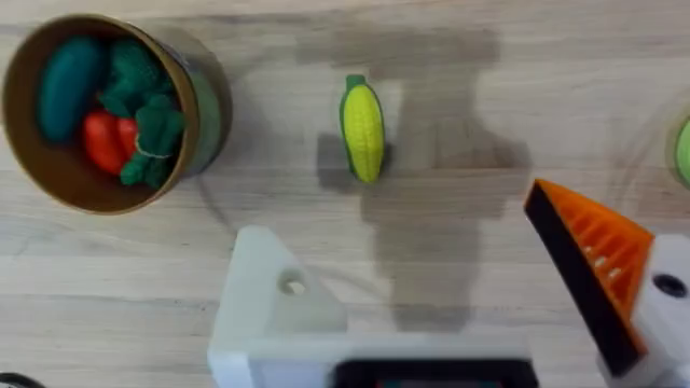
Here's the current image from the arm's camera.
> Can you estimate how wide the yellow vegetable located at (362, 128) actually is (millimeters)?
37mm
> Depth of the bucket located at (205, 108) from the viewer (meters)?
Estimated at 0.316m.
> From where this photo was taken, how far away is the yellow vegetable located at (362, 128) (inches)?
Close to 13.0in.
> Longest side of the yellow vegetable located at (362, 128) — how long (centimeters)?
Approximately 9.3cm.
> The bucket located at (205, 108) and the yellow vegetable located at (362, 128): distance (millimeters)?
It comes to 129mm.
